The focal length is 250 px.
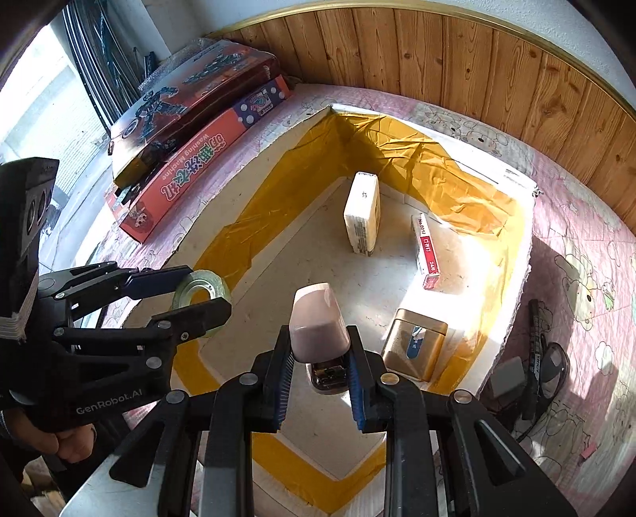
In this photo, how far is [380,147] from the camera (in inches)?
9.10

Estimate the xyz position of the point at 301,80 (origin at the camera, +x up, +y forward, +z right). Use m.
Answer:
(0.506, 0.508, -0.045)

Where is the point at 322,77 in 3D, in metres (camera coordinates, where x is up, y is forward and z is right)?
(0.483, 0.475, 0.012)

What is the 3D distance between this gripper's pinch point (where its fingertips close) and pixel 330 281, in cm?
13.7

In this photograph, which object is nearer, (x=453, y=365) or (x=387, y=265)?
(x=453, y=365)

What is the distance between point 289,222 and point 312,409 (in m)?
0.21

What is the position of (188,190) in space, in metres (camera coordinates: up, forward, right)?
(0.151, 0.399, -0.245)

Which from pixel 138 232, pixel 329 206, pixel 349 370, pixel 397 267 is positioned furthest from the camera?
pixel 138 232

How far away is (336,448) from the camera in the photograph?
189mm

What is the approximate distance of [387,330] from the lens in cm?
22.9

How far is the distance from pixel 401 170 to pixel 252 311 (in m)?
0.23

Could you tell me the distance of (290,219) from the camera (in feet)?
0.92

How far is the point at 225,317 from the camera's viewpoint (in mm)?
143

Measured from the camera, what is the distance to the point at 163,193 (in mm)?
366

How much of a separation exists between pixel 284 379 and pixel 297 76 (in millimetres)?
702

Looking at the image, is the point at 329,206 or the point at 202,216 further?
the point at 329,206

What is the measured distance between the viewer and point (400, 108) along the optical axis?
369 mm

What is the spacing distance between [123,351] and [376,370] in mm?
113

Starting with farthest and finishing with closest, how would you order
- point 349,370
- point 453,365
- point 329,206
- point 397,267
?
point 329,206 → point 397,267 → point 453,365 → point 349,370

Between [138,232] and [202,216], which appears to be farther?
[138,232]

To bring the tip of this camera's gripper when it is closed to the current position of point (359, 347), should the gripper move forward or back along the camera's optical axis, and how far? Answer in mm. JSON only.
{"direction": "back", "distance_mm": 28}

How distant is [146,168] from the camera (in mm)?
391

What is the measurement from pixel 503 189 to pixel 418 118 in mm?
282

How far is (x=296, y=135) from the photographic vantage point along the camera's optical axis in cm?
21.7

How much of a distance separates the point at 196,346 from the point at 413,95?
0.59 meters

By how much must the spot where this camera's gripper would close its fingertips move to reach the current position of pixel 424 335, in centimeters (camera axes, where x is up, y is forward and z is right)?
(-1.6, 4.7, 8.3)

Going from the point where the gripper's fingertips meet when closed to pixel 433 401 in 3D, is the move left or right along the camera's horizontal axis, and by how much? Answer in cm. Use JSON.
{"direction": "right", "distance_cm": 4.0}
